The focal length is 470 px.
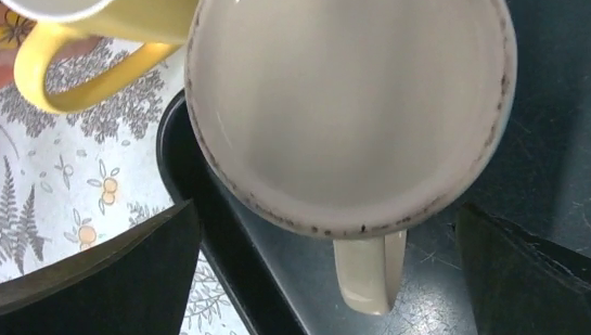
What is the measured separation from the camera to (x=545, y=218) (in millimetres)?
215

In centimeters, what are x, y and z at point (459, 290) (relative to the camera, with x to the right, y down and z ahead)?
(8.2, 6.1, 23.1)

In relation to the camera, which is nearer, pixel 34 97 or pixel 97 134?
pixel 34 97

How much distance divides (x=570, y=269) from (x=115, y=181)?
0.26 metres

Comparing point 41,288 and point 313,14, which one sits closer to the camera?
point 41,288

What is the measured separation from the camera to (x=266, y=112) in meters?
0.11

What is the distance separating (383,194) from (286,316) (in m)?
0.17

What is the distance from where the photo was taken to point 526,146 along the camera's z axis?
0.21 meters

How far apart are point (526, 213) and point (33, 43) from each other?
223mm

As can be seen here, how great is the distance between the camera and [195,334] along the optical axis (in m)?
0.28

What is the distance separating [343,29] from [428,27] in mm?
19

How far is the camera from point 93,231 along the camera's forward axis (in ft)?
0.98

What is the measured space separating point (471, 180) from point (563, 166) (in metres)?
0.14

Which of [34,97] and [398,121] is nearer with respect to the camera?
[398,121]

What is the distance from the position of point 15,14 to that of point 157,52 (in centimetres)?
6.1

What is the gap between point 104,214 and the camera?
29.5 centimetres

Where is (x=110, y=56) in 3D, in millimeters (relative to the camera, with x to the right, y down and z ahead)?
(-109, -65, 282)

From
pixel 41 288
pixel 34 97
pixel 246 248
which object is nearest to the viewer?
pixel 41 288

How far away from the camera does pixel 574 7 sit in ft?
0.66

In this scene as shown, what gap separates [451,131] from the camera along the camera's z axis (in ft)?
0.31

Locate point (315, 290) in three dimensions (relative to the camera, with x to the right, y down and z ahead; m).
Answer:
(0.011, 0.066, 0.256)

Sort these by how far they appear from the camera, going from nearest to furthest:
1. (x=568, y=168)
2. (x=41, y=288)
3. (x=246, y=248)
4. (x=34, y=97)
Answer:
(x=41, y=288), (x=34, y=97), (x=568, y=168), (x=246, y=248)

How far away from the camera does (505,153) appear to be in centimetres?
21.8
